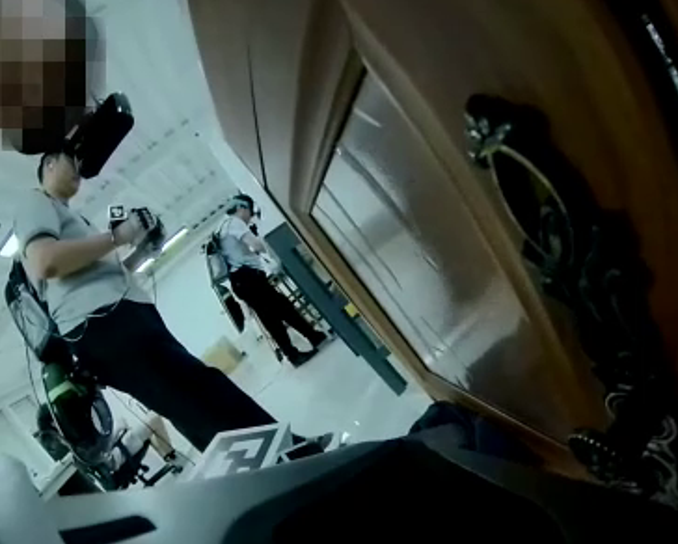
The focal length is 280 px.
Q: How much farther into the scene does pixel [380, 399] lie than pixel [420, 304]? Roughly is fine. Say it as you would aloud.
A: Ninety centimetres.
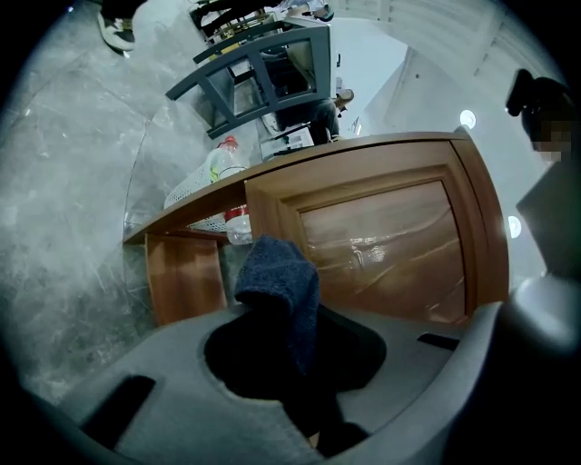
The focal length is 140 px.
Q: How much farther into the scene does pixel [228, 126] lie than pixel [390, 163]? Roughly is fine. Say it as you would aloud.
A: Fifty-three centimetres.
